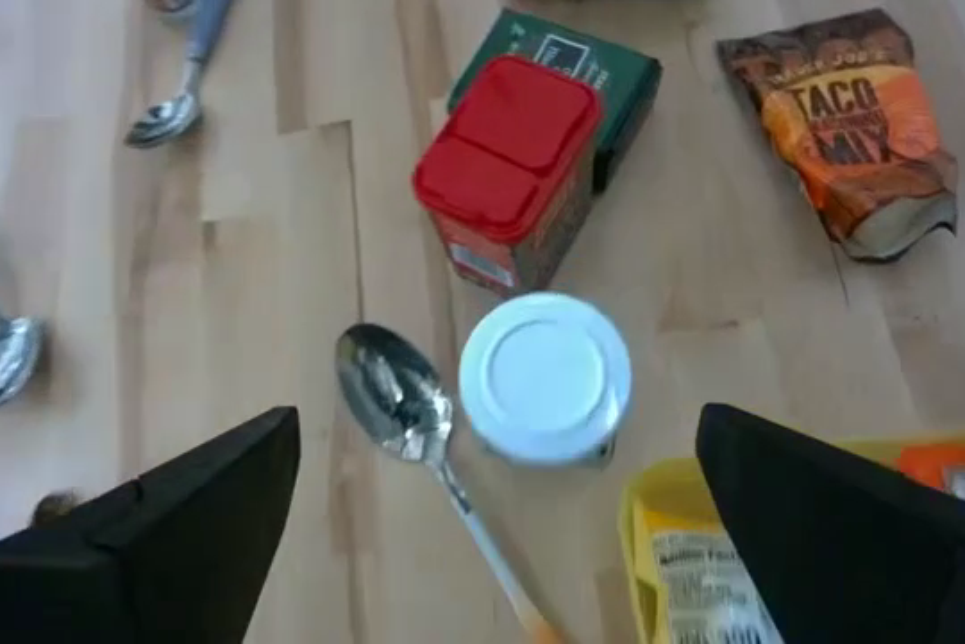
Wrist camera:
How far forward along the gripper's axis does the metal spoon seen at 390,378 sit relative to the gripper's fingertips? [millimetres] 124 millimetres
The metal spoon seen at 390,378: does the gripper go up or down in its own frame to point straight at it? down
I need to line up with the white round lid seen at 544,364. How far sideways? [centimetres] 1.4 centimetres to the right
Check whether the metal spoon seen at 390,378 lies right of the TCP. no
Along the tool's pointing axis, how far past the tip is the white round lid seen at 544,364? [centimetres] 4.1 centimetres
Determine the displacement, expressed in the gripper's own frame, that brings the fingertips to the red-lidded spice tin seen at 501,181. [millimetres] 7 millimetres to the right, then 35 millimetres up, then 103 millimetres forward
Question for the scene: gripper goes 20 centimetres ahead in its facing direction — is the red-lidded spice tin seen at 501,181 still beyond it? no
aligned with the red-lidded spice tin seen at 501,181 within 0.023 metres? no
